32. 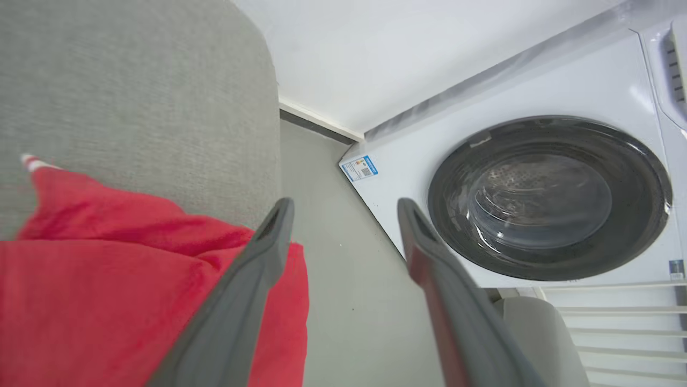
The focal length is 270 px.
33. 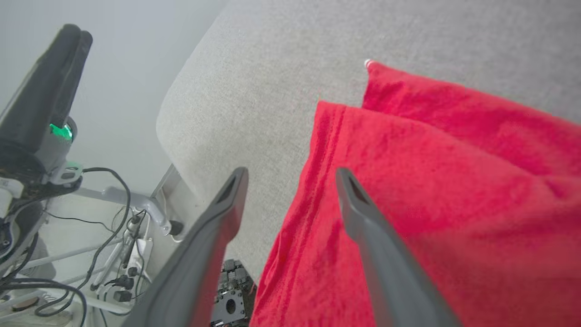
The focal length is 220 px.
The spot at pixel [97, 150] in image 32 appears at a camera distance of 165 mm.
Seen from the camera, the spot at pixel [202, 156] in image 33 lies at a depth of 303 mm.
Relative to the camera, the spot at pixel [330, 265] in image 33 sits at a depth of 125 mm.
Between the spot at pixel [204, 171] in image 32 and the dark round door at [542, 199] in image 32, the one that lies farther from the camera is the dark round door at [542, 199] in image 32.
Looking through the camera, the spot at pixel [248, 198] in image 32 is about 245 mm away.
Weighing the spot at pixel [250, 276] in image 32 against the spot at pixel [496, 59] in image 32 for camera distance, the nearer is the spot at pixel [250, 276] in image 32.
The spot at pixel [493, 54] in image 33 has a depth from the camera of 140 mm.
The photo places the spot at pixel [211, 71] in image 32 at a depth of 246 mm.
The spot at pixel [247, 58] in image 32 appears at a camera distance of 292 mm.
